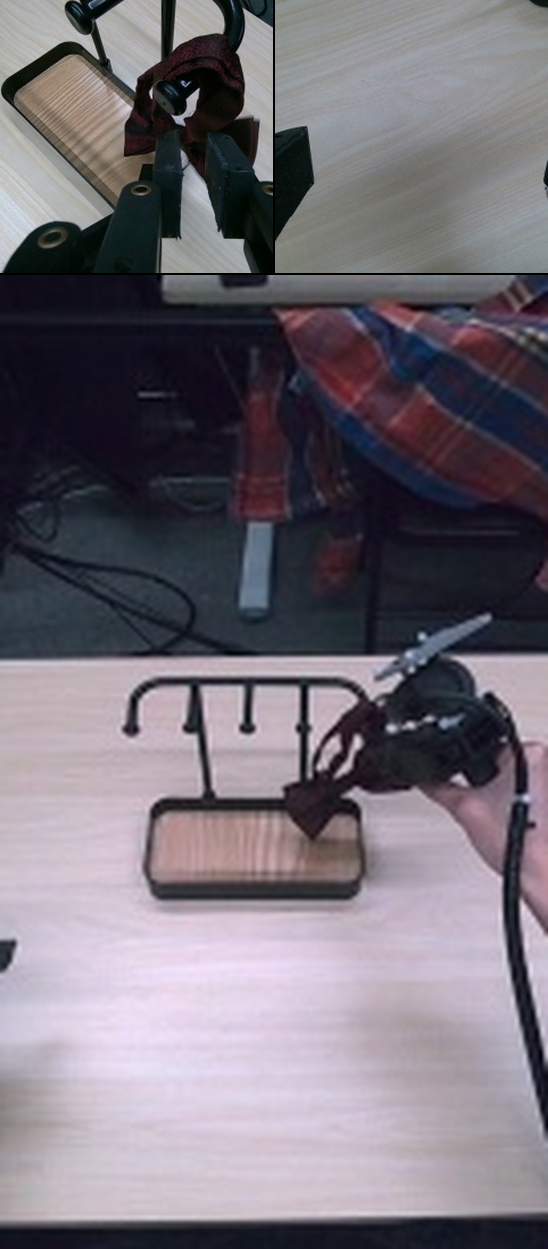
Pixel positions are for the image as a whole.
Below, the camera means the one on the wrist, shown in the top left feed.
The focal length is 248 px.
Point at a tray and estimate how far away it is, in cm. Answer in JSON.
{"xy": [61, 107], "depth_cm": 27.5}
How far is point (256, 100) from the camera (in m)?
0.310
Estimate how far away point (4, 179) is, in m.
0.248
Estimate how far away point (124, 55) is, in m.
0.319
